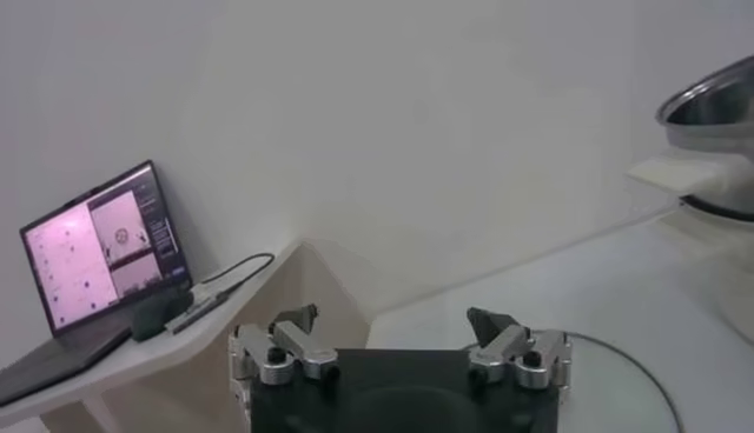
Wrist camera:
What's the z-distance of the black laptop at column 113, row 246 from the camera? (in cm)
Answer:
74.5 centimetres.
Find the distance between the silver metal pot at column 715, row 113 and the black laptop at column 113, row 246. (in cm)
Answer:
93.3 centimetres.
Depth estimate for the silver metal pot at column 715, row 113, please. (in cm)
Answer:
37.2 centimetres.
